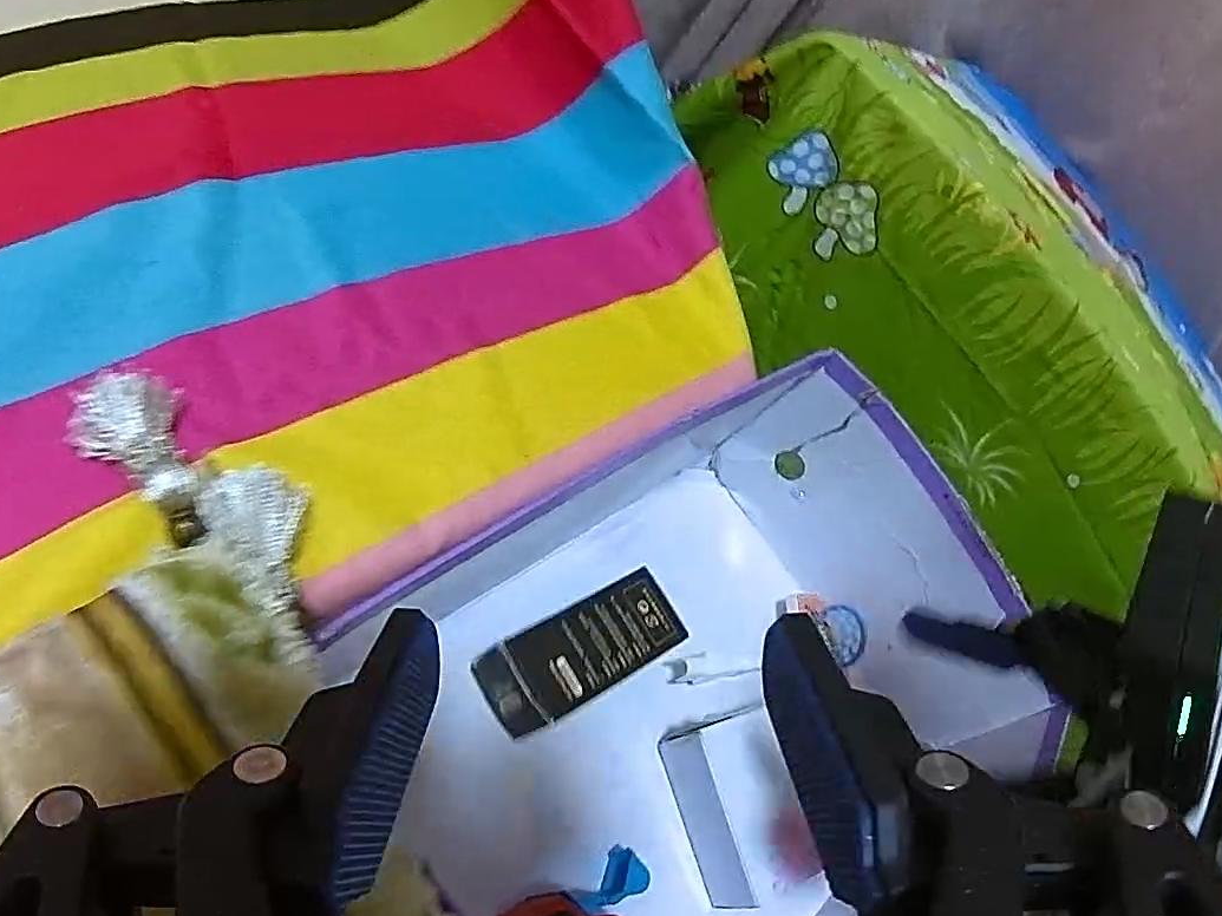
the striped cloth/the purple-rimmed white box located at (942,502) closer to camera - The striped cloth
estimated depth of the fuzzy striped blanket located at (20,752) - 0.082 m
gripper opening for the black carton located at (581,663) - 0.037 m
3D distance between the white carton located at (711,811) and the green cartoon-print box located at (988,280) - 0.373 m
